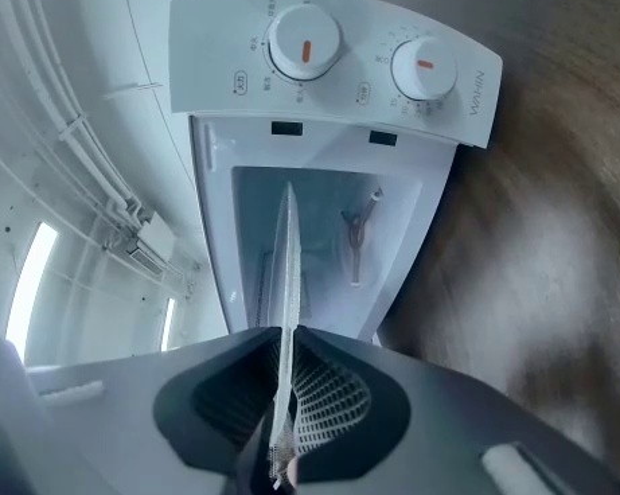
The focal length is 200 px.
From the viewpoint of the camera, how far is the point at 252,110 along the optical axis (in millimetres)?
105

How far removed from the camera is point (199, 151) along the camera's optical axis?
140 mm

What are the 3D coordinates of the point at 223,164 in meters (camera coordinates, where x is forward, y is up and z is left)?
(0.151, 0.068, 0.070)

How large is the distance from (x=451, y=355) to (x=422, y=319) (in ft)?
0.200

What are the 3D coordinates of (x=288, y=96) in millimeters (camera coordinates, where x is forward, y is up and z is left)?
(102, 89, 11)

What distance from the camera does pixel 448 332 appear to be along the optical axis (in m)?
0.197

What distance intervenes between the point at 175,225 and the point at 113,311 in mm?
1805

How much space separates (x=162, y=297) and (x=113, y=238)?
184.2 cm

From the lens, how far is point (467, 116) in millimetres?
118

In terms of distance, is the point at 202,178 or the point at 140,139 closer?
the point at 202,178

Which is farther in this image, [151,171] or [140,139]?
[151,171]

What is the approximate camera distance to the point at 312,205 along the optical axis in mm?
470

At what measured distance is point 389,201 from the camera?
252mm

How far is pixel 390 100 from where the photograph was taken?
0.109 metres

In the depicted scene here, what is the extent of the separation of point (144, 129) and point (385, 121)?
2.548 metres

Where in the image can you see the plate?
(285, 285)

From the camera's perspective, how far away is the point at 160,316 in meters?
3.403
